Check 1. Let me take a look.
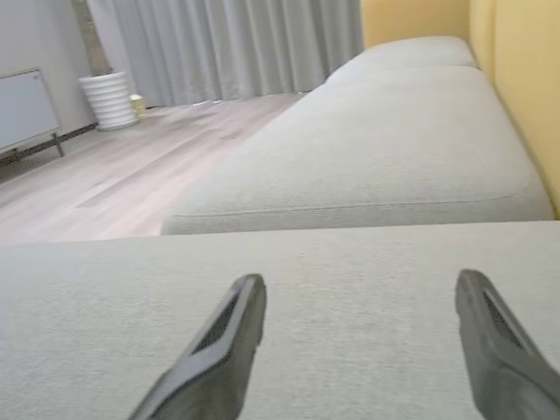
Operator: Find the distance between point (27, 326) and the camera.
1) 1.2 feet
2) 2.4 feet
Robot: 1
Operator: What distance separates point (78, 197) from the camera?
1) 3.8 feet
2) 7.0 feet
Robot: 2
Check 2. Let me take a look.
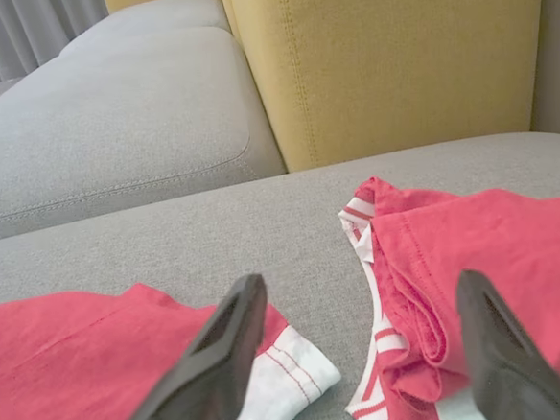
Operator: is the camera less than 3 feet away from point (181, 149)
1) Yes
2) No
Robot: 1
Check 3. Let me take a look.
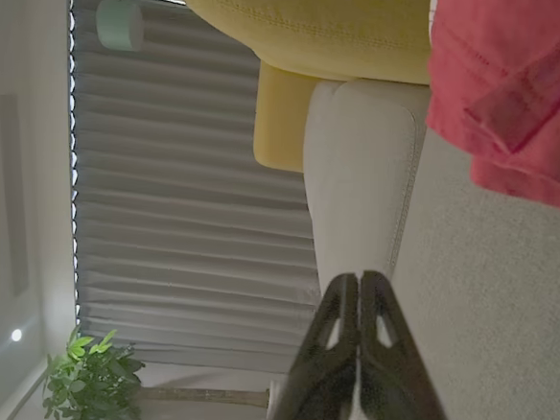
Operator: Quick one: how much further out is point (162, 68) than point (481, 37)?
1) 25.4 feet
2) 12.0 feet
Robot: 2
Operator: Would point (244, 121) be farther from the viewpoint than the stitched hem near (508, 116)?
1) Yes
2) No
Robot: 1
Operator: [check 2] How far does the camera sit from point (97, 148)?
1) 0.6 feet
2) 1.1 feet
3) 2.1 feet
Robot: 3
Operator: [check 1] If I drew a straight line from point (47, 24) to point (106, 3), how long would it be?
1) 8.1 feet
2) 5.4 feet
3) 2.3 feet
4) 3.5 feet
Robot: 3
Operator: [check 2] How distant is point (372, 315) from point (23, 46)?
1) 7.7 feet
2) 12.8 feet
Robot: 2
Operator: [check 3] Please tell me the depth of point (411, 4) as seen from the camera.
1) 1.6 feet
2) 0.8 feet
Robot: 1
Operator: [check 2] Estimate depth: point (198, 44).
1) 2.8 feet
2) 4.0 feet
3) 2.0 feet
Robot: 2
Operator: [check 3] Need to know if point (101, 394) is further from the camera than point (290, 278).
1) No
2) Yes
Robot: 1
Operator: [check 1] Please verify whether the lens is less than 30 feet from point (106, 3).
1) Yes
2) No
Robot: 1
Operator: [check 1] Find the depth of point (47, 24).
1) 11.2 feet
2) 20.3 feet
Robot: 1
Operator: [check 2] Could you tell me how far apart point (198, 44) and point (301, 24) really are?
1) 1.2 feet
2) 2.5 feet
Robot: 2
